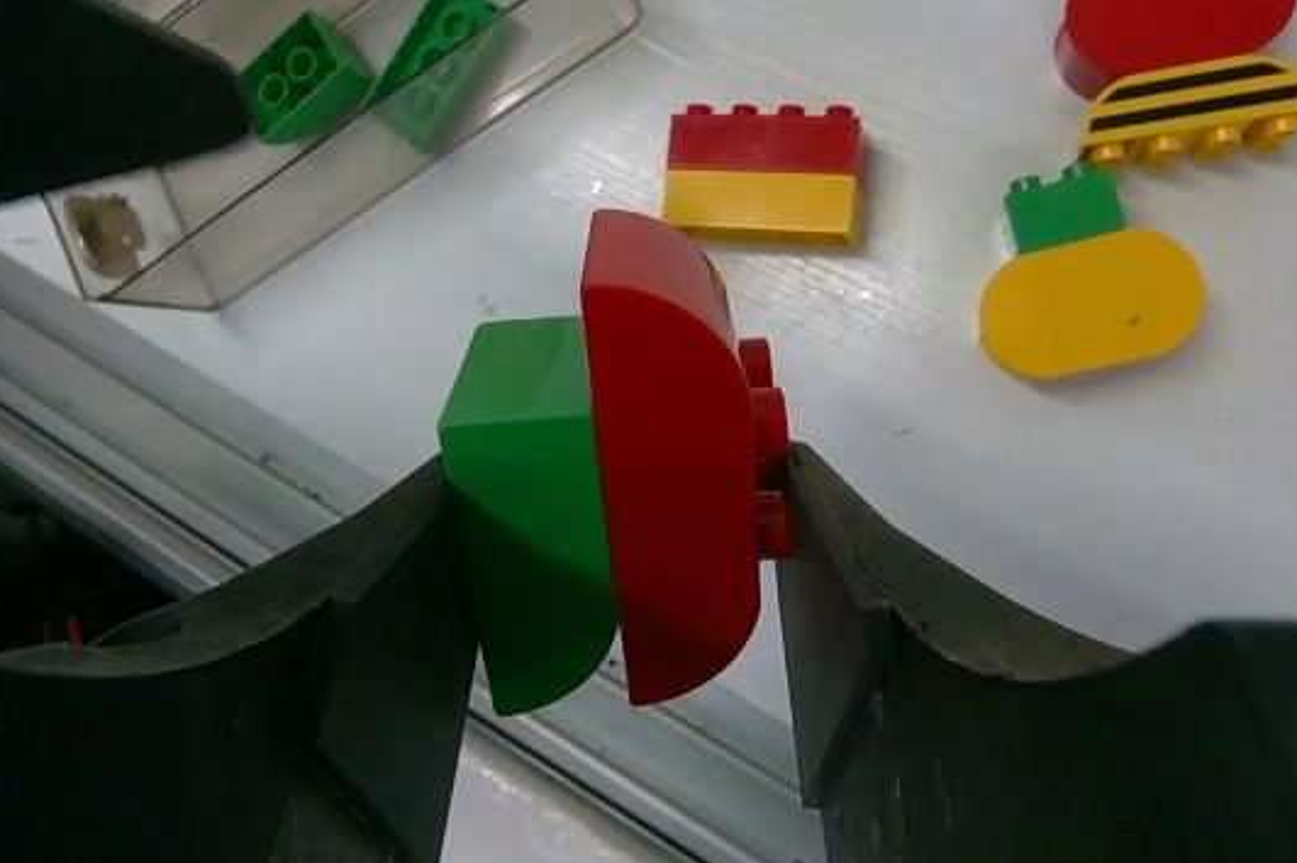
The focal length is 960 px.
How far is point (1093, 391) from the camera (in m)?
0.309
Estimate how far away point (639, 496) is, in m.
0.120
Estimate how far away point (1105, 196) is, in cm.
28.3
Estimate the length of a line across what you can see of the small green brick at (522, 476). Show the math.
Actual size ≈ 5.4 cm
Edge pixels: (504, 323), (549, 704)
Apparent size = √((549 - 504)² + (704 - 323)²) = 384 px
